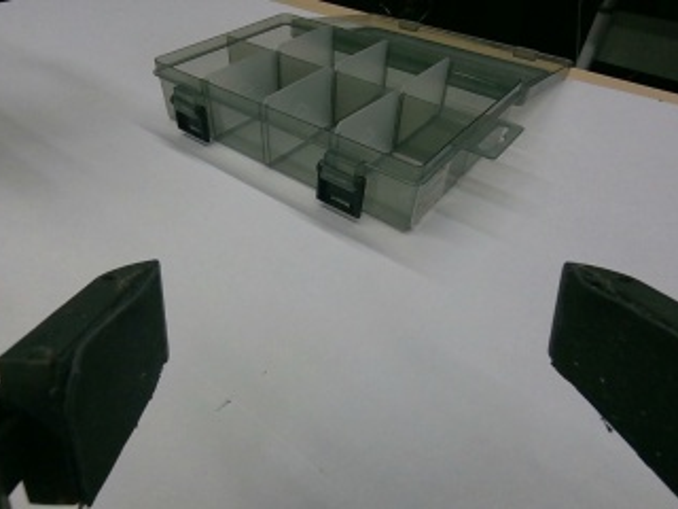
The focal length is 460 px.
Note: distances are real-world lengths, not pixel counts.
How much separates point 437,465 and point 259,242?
0.128 m

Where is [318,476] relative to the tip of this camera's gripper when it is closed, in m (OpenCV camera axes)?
(-0.010, 0.066, 0.037)

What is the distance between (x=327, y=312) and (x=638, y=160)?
237 millimetres

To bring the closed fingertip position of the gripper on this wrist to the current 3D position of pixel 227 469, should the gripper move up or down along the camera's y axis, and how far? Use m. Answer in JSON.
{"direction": "down", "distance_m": 0.064}

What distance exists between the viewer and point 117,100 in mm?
328

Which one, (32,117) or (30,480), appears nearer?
(30,480)

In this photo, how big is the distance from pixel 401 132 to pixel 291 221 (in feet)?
0.329

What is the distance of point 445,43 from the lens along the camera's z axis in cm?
42.4

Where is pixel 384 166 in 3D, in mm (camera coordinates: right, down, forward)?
(21, -41, 217)

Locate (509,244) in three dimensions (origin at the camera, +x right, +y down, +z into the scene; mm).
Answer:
(86, -5, 237)

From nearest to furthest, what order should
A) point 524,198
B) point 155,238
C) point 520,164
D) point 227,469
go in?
point 227,469 < point 155,238 < point 524,198 < point 520,164

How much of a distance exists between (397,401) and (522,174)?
17.7cm

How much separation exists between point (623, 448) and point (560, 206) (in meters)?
0.139

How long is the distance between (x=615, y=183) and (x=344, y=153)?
0.562 feet

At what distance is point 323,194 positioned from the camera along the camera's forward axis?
24.5 centimetres

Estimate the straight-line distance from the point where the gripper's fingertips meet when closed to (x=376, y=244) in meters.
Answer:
0.121

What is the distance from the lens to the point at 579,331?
90 mm

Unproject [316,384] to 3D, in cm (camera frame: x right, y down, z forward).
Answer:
(-0.9, 4.9, 17.4)

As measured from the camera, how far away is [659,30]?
1.228m

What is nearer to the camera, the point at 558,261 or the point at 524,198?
the point at 558,261

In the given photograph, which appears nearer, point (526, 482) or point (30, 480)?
point (30, 480)

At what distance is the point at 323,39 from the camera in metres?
0.337

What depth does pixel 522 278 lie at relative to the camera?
8.67 inches

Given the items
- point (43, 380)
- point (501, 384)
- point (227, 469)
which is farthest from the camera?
point (501, 384)

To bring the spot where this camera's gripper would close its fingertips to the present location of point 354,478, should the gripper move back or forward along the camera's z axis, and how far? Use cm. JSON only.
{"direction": "forward", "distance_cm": 3.8}

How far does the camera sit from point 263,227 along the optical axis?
0.774 feet

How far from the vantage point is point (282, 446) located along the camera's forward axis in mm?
156
